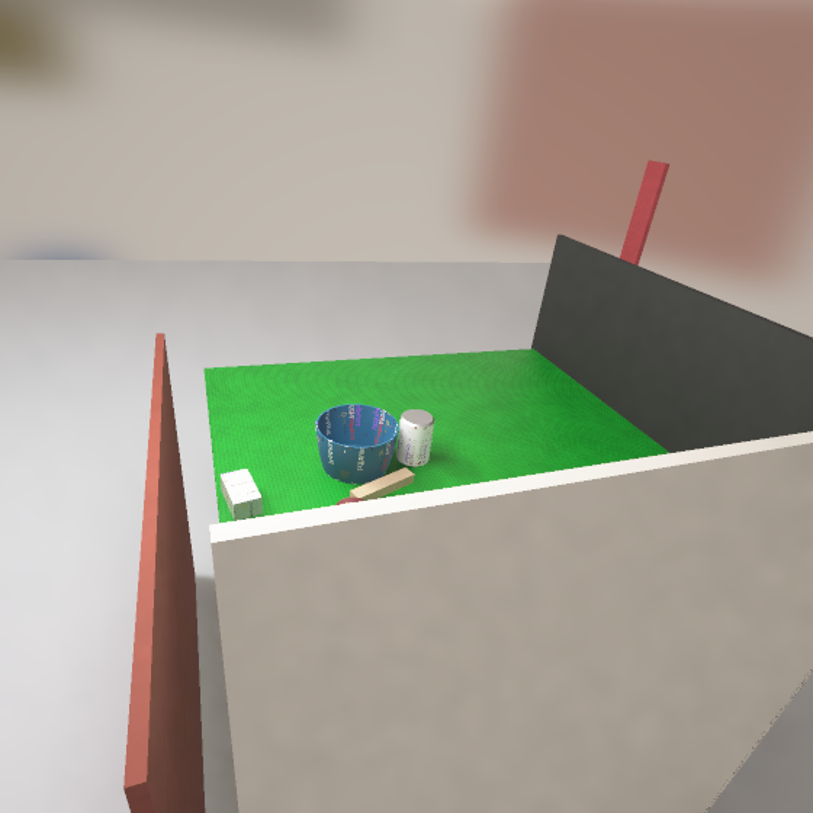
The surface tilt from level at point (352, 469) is 80°.
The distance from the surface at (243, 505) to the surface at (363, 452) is 245 mm.
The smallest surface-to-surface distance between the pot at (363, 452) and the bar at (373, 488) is 14 mm.
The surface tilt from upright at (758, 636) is 0°.
